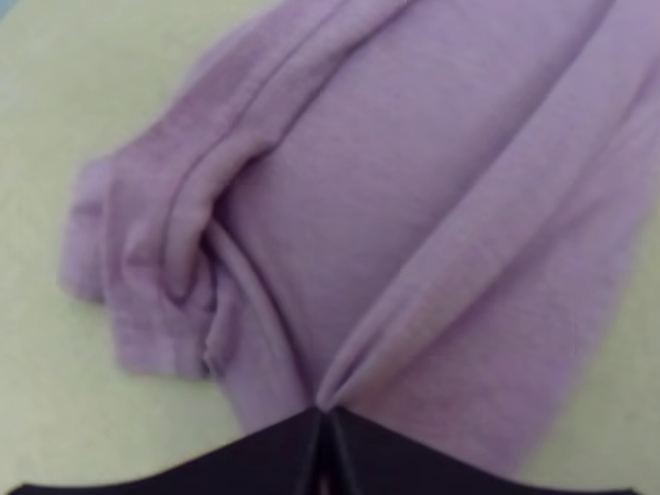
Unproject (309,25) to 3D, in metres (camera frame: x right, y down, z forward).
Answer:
(-0.008, -0.094, 0.181)

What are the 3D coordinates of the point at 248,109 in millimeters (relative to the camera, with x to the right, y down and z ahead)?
(-31, -54, 176)

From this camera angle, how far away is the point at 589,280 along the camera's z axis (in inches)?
6.07

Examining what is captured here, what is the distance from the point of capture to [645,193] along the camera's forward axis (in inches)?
6.44

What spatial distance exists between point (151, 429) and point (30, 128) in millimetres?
171

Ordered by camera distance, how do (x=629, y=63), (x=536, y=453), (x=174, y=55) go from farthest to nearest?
(x=174, y=55) → (x=629, y=63) → (x=536, y=453)

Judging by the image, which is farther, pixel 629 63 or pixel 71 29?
pixel 71 29

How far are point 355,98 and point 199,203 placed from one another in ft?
0.256

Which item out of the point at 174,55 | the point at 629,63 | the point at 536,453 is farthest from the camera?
the point at 174,55

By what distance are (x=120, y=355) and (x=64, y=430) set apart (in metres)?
0.045

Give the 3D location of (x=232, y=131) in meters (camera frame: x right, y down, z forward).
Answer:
(-0.037, -0.045, 0.174)

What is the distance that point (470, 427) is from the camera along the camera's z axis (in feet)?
0.470

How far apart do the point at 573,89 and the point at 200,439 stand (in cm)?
19.9

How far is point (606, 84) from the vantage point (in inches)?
6.46

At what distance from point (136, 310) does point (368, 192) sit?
9.5 centimetres

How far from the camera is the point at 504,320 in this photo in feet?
0.499

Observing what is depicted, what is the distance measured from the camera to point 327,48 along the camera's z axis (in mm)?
184

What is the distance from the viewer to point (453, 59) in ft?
0.623

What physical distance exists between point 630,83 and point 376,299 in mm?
148

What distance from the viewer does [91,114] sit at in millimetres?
206

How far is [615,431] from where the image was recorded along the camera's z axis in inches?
5.57

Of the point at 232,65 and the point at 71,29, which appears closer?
the point at 232,65
